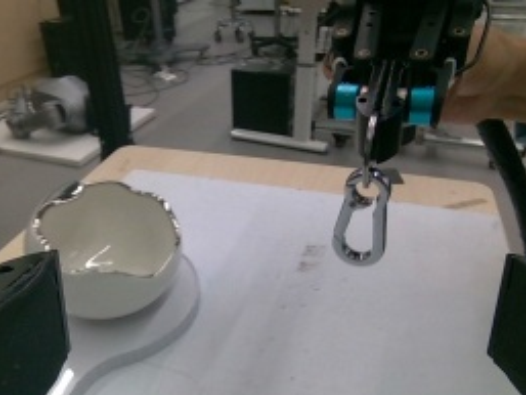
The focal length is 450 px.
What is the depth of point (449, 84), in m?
0.184
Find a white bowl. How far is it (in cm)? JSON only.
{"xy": [107, 224], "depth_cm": 43.4}
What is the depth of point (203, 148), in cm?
214.9
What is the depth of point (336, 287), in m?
0.446
